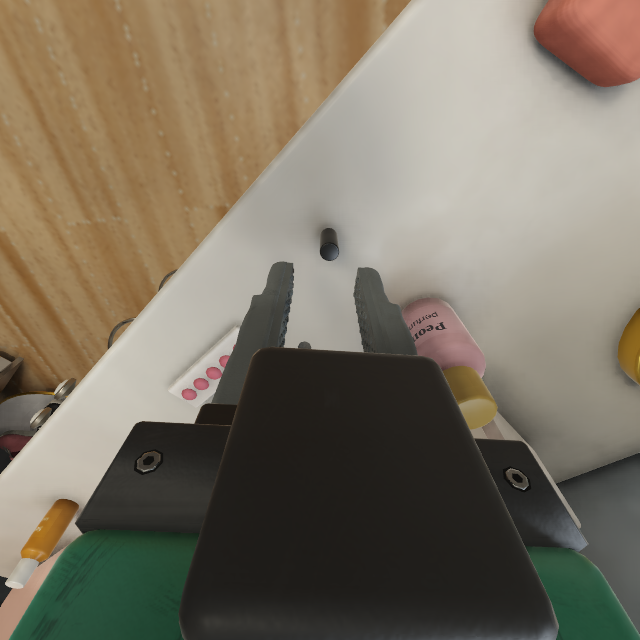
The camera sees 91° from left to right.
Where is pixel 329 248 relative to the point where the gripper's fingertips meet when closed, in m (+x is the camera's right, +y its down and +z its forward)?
(0.004, -0.023, 0.030)

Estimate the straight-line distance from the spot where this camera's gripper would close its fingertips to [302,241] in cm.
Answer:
7.1

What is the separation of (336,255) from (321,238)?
0.020m

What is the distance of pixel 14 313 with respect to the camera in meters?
1.188

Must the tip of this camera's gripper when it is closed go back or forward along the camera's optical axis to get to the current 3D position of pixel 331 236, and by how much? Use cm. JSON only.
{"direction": "forward", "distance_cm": 3.9}

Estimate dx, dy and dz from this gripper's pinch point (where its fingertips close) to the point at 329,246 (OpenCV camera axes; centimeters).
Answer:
(0.4, -2.4, 3.0)

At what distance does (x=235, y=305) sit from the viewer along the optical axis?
257mm

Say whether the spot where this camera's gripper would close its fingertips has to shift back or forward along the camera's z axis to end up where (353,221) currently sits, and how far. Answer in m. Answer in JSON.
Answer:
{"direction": "forward", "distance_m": 0.052}

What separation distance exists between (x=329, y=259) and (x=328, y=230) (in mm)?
28

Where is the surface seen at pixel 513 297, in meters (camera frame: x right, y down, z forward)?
(0.156, -0.018, 0.251)

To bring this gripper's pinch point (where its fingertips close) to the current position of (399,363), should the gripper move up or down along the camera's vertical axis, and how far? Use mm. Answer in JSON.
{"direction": "down", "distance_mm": 29}

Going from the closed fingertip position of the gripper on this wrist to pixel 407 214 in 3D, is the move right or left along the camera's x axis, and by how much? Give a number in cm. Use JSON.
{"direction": "right", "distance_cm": 5.8}

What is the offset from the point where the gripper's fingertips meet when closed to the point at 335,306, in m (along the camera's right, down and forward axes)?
(0.010, 0.011, 0.090)

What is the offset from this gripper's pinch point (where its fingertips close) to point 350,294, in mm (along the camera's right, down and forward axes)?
(22, 1, 83)

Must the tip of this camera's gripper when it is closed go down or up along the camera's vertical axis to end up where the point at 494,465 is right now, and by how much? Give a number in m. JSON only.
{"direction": "down", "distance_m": 0.050}

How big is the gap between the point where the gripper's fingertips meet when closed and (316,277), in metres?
0.076

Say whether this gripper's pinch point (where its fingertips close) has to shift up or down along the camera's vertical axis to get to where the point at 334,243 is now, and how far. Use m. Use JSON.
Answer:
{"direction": "up", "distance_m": 0.026}

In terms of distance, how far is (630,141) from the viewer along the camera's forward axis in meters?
0.191

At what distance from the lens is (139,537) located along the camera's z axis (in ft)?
0.150
